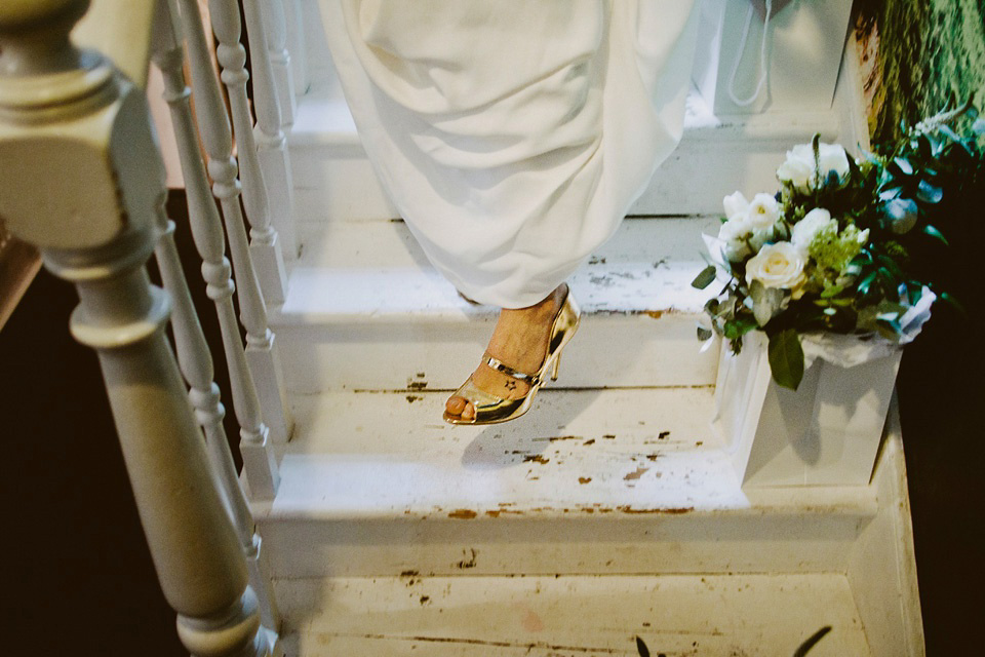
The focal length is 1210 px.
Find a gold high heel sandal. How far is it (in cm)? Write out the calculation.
Pixel: (535, 381)
Edges: (449, 423), (580, 315)
Span in pixels = √((580 − 449)² + (423 − 315)²) = 170 px
Actual span ≈ 21.2 cm
Depth = focal length × actual span ÷ span in pixels = 1210 × 21.2 ÷ 170 = 150.9 cm
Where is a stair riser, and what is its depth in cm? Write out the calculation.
Pixel: (563, 544)
Edges: (268, 548), (855, 536)
Span in pixels = √((855 − 268)² + (548 − 536)²) = 587 px
Actual span ≈ 76.4 cm
Depth = focal length × actual span ÷ span in pixels = 1210 × 76.4 ÷ 587 = 157.5 cm
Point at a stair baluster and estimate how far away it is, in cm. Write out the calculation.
Pixel: (199, 355)
Edges: (158, 6), (271, 627)
Span in pixels = √((271 − 158)² + (627 − 6)²) = 631 px
Actual span ≈ 66.5 cm
Depth = focal length × actual span ÷ span in pixels = 1210 × 66.5 ÷ 631 = 127.5 cm
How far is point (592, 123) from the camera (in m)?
1.393
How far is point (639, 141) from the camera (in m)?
1.387
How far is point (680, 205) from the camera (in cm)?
170.9
